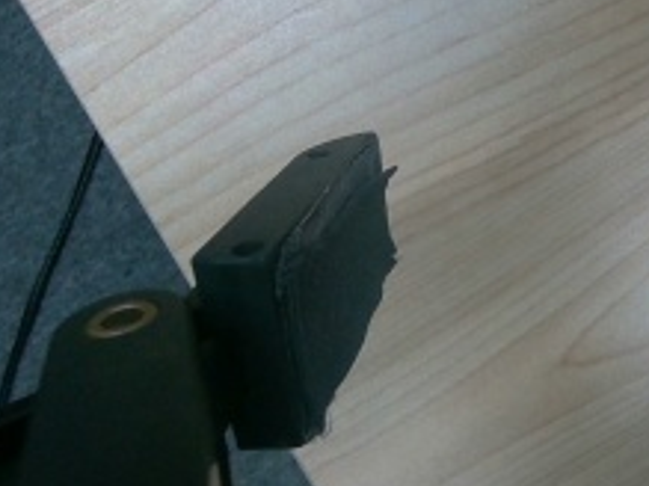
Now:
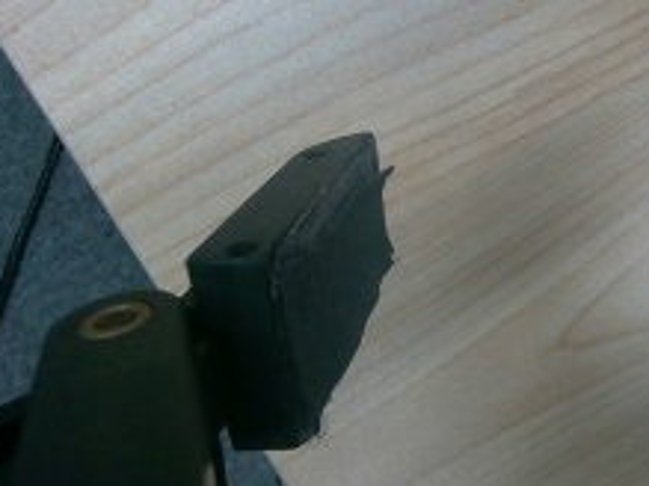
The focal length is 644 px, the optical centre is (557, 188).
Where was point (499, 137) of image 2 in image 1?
[508, 178]
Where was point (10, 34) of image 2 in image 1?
[90, 92]
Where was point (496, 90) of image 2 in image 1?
[505, 137]
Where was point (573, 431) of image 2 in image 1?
[575, 442]
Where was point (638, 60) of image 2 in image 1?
[629, 110]
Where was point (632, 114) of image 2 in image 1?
[625, 157]
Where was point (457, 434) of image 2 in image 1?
[470, 445]
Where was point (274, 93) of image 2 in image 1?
[312, 141]
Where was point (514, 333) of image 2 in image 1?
[521, 353]
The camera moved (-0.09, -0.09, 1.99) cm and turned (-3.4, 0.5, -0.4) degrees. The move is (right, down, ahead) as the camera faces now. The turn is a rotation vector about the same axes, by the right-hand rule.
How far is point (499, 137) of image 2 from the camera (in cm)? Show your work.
Same point in image 1: (508, 178)
Lens distortion: small
Corrected for the turn = (508, 178) rotated by (3.4, -0.5, 0.4) degrees = (502, 139)
Disparity in x = 502 - 499 = 3 px, too small to triangulate
Estimated depth ≈ 14.8 cm
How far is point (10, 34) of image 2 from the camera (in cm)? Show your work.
Same point in image 1: (90, 92)
Lens distortion: too large to triangulate
Estimated depth ≈ 13.4 cm
